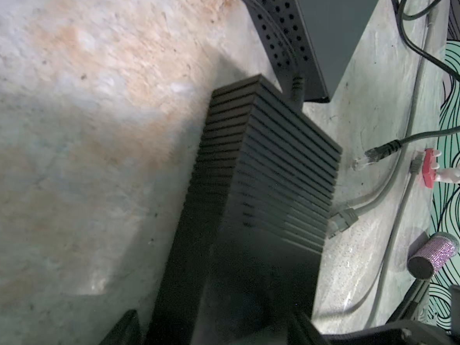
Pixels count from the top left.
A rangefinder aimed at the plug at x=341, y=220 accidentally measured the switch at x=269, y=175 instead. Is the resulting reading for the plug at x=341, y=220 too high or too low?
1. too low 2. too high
1
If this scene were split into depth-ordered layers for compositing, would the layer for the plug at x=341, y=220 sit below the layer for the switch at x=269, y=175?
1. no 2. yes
2
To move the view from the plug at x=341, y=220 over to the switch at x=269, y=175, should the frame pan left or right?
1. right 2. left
2
